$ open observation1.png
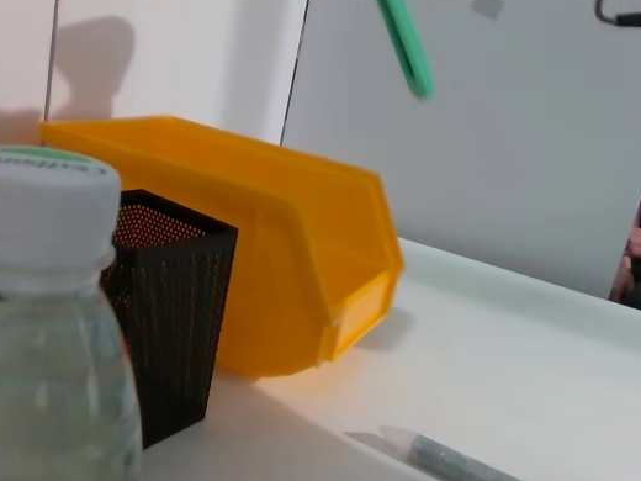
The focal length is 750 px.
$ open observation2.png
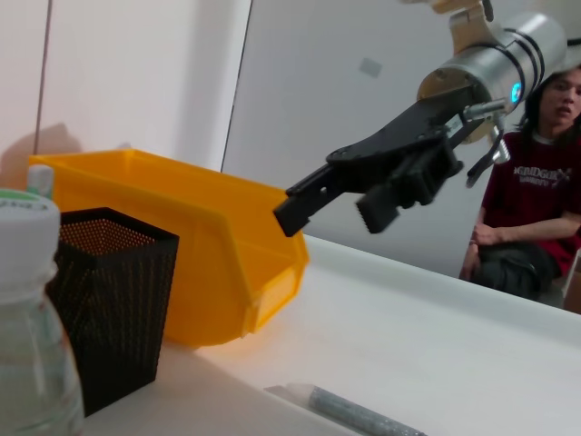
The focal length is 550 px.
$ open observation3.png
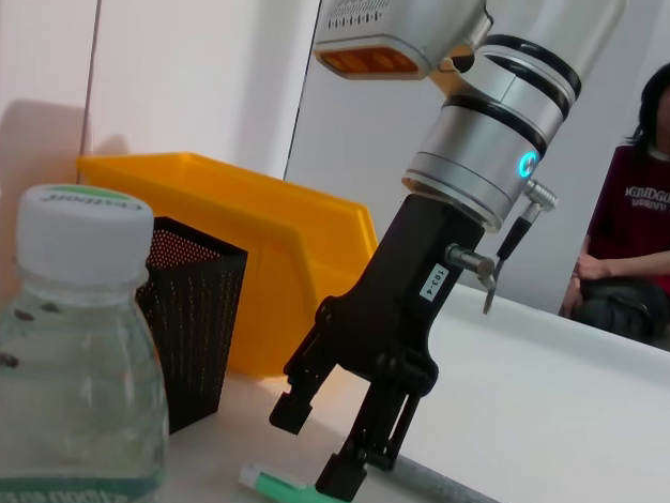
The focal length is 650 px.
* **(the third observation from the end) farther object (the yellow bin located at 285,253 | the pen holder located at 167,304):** yellow bin
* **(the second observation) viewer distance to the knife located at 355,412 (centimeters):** 39.1
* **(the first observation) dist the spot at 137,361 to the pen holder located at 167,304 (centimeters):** 2.9
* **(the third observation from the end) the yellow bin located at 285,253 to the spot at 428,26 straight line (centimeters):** 47.8
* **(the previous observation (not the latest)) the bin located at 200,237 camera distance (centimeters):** 41.6
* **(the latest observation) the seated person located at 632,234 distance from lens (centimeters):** 202.6
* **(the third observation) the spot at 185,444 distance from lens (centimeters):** 37.5
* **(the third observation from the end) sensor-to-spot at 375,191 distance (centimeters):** 52.7
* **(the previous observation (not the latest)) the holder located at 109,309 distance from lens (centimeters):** 33.0
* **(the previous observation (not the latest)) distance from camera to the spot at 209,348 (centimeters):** 45.5
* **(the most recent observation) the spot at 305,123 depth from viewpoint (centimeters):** 88.6
